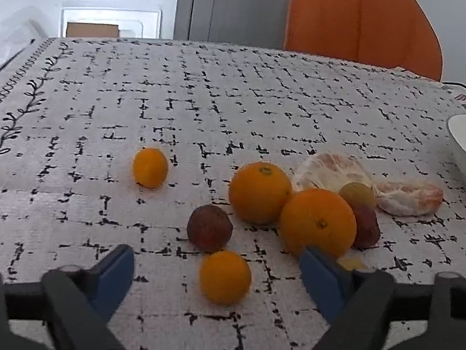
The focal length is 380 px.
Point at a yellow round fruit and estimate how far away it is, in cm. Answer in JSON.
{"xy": [224, 275], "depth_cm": 16.6}
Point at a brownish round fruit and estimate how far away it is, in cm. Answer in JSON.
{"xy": [207, 225], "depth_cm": 19.4}
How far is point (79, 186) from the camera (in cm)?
22.5
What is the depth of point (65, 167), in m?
0.237
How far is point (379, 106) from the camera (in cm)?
42.1
